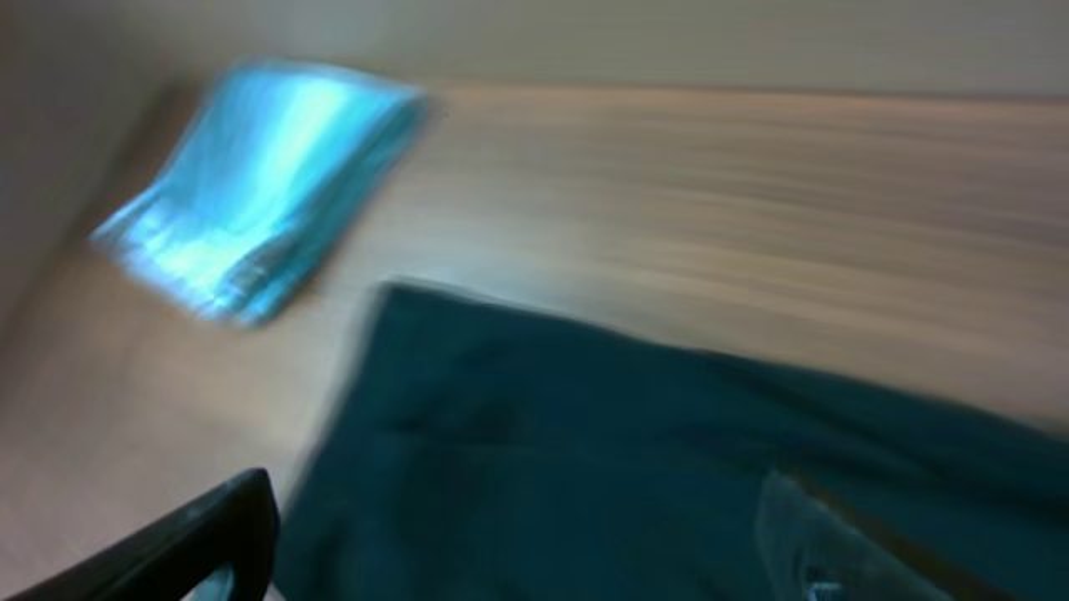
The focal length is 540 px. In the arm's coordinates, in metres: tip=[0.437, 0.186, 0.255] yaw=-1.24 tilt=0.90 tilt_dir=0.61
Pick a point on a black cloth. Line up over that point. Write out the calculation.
Black cloth: pixel (552, 451)
Where the gripper would land: (670, 530)
Offset right in the image ≈ -0.072 m
Offset up in the image ≈ 0.048 m
Image right, in the arm's axes = (cos(yaw), sin(yaw)) = (cos(-1.24), sin(-1.24)) = (0.325, -0.946)
Image up, in the arm's axes = (-sin(yaw), cos(yaw)) = (0.946, 0.325)
Move = offset right × image right + offset up × image up = -0.072 × (0.325, -0.946) + 0.048 × (0.946, 0.325) = (0.022, 0.084) m
Target = tip + move = (0.437, 0.186) + (0.022, 0.084) = (0.459, 0.270) m
Distance to move = √(0.022² + 0.084²) = 0.087 m
Lined up before the move (within 0.02 m)? 0.087 ≥ 0.02, so no
